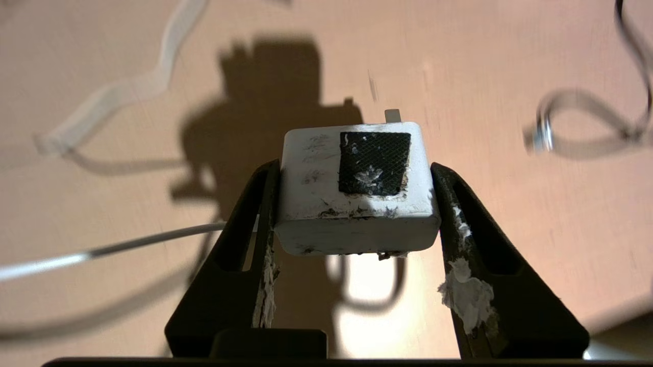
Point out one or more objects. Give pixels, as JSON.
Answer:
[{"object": "adapter", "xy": [357, 191]}]

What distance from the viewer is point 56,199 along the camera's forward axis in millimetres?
255

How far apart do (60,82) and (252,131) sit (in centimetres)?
15.6

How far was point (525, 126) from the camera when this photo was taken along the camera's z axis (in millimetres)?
266

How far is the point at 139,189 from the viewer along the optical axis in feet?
0.84

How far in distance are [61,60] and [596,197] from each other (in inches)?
17.12

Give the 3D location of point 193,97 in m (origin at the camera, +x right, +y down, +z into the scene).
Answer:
(-0.106, -0.072, 0.262)

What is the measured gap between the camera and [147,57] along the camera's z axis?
0.26m

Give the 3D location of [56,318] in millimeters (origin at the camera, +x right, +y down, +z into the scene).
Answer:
(-204, 98, 250)

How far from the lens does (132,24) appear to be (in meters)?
0.26

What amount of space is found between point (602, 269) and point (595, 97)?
137mm

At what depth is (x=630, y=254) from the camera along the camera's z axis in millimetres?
255

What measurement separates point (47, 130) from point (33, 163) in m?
0.03

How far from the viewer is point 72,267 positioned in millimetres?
253

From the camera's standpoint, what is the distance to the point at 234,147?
0.26 metres
